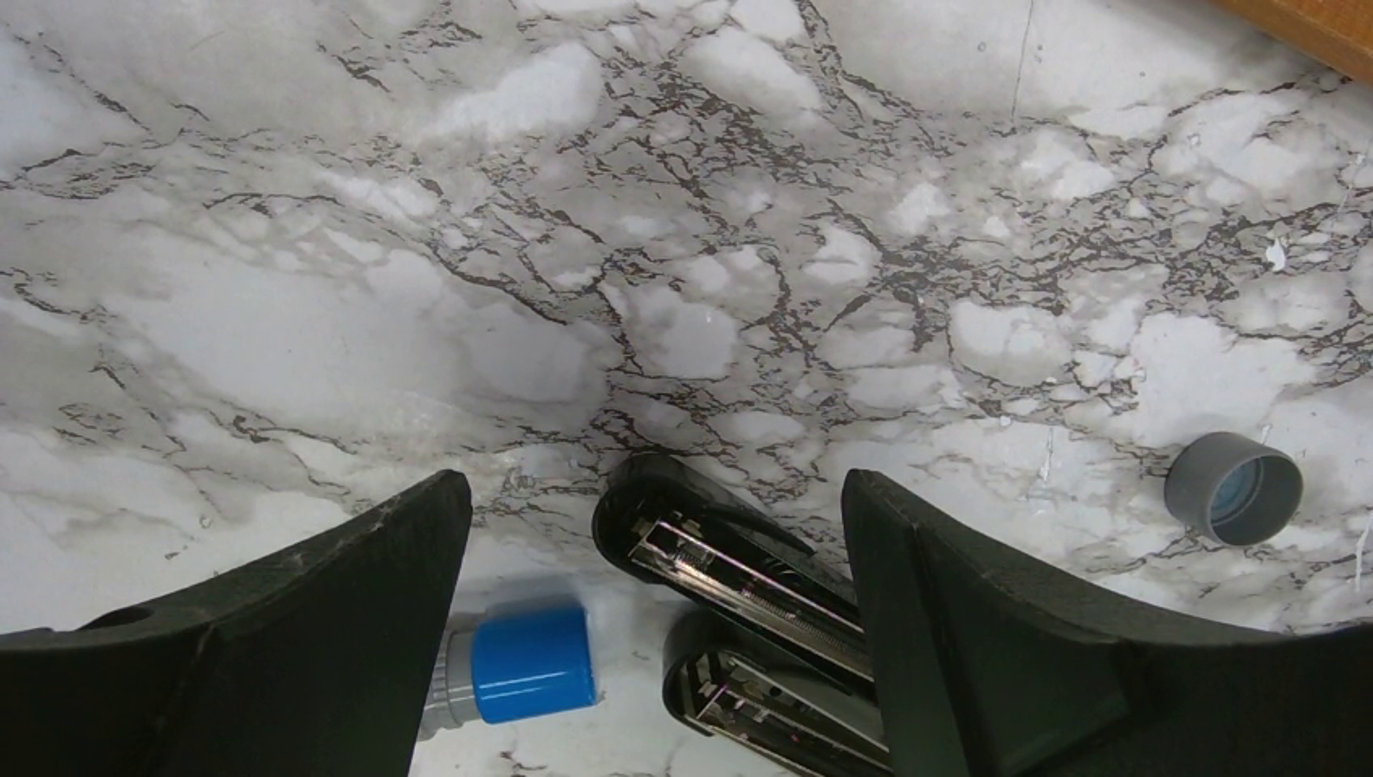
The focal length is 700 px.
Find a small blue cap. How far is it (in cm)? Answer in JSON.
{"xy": [531, 648], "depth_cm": 18.8}
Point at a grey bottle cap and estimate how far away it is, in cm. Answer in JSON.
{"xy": [1232, 486], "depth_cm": 22.2}
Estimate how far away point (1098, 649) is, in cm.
6.1
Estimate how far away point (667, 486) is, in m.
0.178
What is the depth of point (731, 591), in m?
0.180
